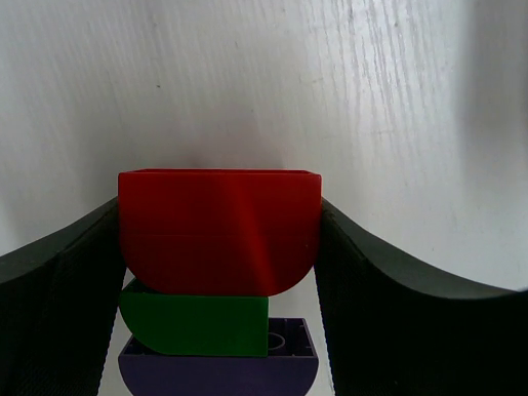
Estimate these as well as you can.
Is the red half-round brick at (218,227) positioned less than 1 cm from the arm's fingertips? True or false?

False

